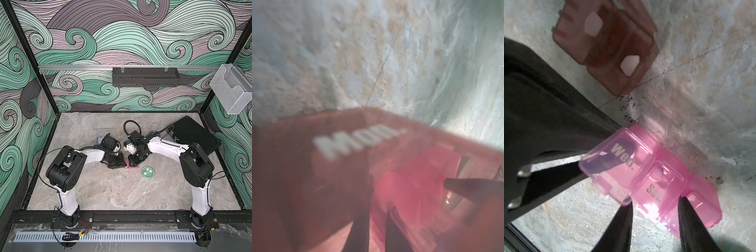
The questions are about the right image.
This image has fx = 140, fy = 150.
Q1. Is the pink pillbox seen at x=665, y=174 positioned less than 2 in from the arm's fingertips?
A1. Yes

